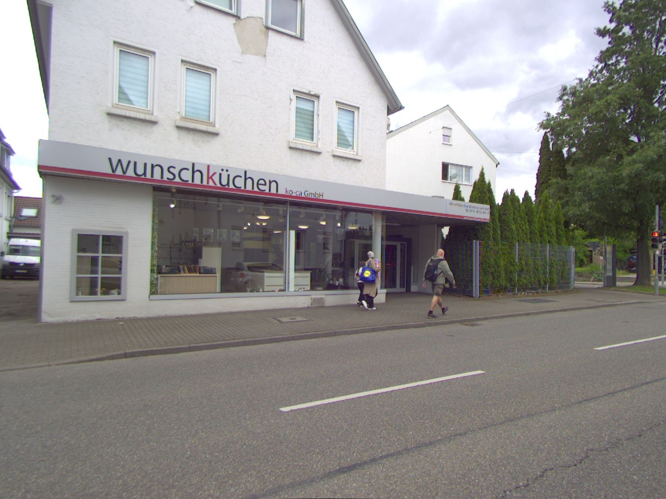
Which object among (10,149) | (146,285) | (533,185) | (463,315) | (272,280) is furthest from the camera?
(10,149)

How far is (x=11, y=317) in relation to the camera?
337 inches

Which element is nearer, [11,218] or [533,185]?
[533,185]

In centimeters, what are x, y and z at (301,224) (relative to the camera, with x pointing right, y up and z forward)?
(-158, 120, 2026)

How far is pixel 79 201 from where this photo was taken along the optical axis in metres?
8.84

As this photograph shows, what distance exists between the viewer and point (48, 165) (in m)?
8.09

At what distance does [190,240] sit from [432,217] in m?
9.03

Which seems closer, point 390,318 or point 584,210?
point 390,318

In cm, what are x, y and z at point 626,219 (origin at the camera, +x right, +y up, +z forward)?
(1660, 164, 2328)

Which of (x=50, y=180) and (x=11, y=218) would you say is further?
(x=11, y=218)

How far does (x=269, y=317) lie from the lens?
970 cm

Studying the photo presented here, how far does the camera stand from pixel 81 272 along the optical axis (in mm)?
8797

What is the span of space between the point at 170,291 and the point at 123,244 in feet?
4.89

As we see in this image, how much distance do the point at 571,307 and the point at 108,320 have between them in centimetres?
1353

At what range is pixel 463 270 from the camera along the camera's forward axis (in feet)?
53.6

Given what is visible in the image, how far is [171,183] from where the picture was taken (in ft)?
30.7

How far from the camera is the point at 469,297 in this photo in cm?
1452

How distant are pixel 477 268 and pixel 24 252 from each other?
26.1 metres

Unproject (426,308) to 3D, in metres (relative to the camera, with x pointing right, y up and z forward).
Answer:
(2.46, -1.50, 10.80)

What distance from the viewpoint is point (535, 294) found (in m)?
16.4

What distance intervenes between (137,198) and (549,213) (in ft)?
58.1

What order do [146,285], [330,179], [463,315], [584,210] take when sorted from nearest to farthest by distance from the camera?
[146,285] → [463,315] → [330,179] → [584,210]

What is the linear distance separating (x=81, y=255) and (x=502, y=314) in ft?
36.0
